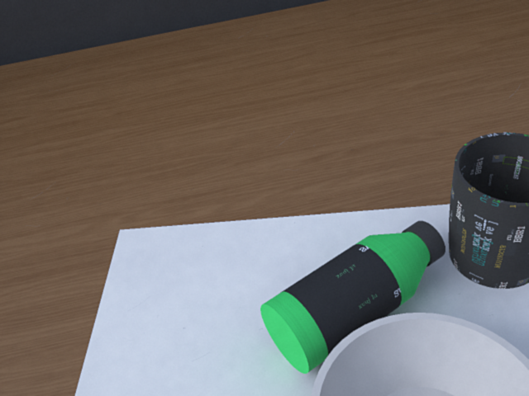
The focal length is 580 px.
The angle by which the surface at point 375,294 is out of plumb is 38 deg.
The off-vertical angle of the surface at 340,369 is 28 deg.
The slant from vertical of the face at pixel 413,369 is 33 deg.
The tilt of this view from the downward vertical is 48 deg.
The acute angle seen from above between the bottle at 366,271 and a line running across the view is 35 deg.
